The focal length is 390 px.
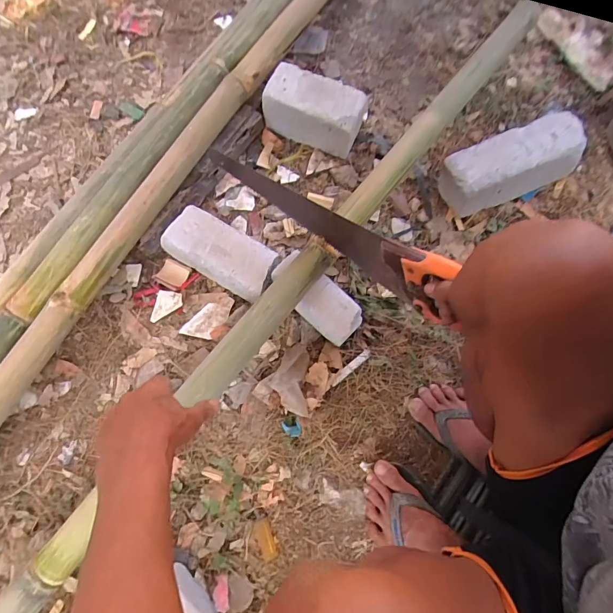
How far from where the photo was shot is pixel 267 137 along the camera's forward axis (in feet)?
2.812

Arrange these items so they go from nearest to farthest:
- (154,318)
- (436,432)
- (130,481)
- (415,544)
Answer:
1. (130,481)
2. (415,544)
3. (436,432)
4. (154,318)

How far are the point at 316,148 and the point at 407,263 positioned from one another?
463mm

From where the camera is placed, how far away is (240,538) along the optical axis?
675mm

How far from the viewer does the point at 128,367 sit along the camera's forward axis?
28.46 inches

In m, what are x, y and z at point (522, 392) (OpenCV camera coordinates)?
(0.183, 0.073, 0.328)

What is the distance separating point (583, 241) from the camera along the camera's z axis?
293mm

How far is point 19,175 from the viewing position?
0.834 metres

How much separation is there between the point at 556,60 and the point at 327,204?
24.51 inches

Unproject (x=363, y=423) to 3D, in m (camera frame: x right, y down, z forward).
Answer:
(0.103, 0.213, 0.701)

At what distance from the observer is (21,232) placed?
2.632 ft

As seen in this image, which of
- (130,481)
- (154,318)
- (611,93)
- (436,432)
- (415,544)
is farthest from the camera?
(611,93)

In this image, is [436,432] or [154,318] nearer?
[436,432]

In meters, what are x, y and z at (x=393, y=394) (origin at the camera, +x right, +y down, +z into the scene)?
(0.159, 0.161, 0.710)

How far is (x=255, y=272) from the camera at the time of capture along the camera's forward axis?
0.720m

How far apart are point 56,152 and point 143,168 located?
273mm

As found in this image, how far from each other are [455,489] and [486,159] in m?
0.612

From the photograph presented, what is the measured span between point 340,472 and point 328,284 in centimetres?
33.2

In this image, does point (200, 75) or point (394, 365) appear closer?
point (394, 365)

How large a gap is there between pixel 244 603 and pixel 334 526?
18.7 cm

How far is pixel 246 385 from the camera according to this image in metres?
0.733

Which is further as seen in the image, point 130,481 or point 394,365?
point 394,365

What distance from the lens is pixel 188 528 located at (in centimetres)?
67.2
